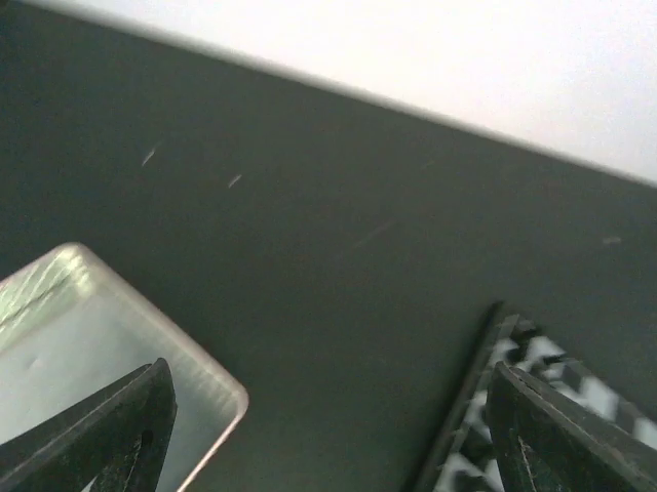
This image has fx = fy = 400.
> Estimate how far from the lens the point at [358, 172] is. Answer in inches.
18.7 inches
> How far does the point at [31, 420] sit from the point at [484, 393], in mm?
347 millimetres
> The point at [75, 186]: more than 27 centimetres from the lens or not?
yes
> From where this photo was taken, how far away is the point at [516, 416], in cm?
8.1 centimetres
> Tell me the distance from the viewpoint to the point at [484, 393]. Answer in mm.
356 millimetres
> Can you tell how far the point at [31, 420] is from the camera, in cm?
26.2 centimetres
